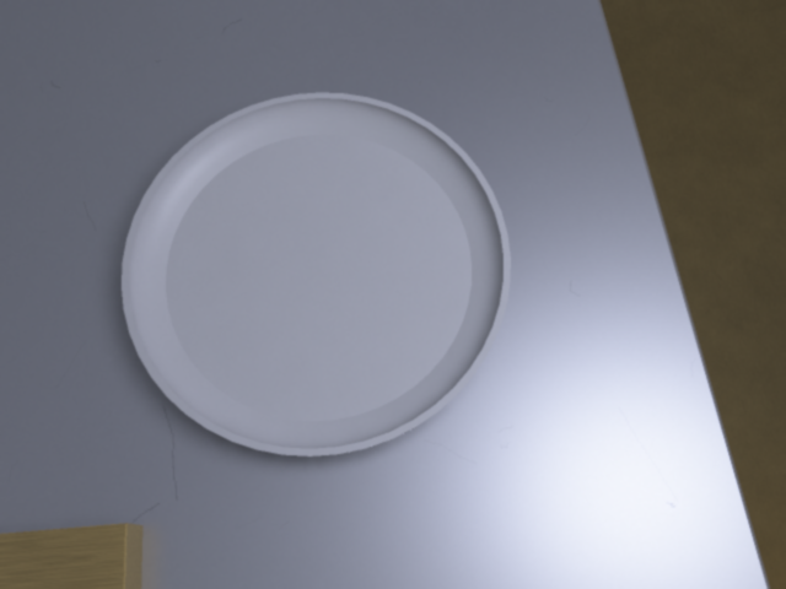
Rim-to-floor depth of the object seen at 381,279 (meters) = 0.011 m
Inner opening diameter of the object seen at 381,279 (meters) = 0.161 m
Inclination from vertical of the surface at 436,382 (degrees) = 63 deg
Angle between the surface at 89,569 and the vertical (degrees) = 90 deg
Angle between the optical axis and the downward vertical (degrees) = 19 deg
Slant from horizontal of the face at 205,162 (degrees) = 30 deg
